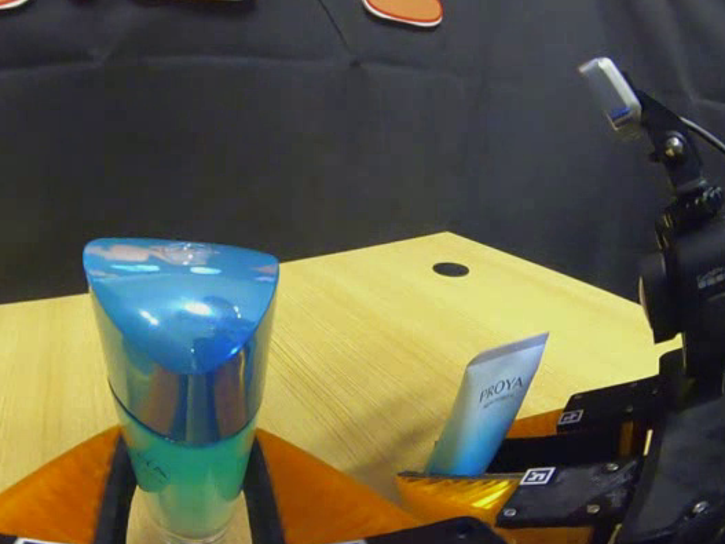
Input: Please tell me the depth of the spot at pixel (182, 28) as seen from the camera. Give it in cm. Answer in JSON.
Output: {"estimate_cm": 39.7}
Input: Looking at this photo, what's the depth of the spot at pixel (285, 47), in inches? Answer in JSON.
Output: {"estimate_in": 19.1}
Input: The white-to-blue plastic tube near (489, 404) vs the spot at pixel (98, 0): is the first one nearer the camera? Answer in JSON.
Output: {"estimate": true}
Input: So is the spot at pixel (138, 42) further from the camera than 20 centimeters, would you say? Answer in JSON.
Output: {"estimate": true}
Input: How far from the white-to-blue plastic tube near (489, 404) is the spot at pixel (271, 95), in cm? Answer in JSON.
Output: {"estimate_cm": 47.3}
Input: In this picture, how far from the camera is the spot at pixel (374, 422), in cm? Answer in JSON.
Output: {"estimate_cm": 34.6}
